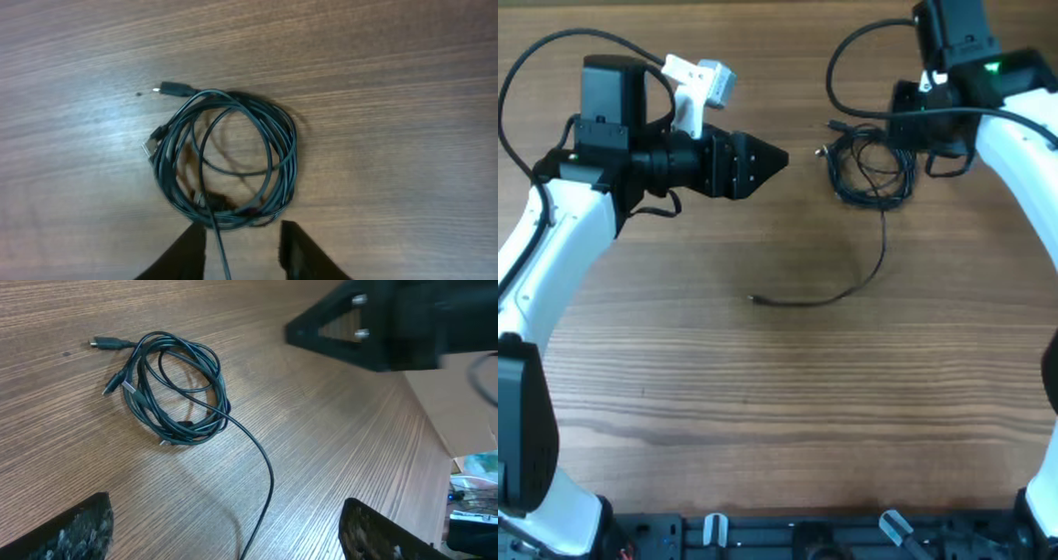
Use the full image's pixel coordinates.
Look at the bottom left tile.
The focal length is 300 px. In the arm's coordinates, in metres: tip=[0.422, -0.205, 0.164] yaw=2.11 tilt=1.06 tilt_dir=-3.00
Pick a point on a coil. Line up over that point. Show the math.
Coil: at (175, 390)
Going straight down, the gripper lands at: (94, 536)
Gap right in the image ≈ 0.052 m
Gap up in the image ≈ 0.146 m
Image right, in the arm's axes = (cos(yaw), sin(yaw)) = (cos(2.11), sin(2.11)) = (-0.513, 0.858)
Image up, in the arm's axes = (-sin(yaw), cos(yaw)) = (-0.858, -0.513)
Move = gap right × image right + gap up × image up = 0.052 × (-0.513, 0.858) + 0.146 × (-0.858, -0.513) = (-0.152, -0.030) m
New position = tip + move = (0.422, -0.205) + (-0.152, -0.030) = (0.270, -0.235) m
Distance to move = √((-0.152)² + (-0.030)²) = 0.155 m
Lined up before the move (within 0.02 m)? 0.155 ≥ 0.02, so no
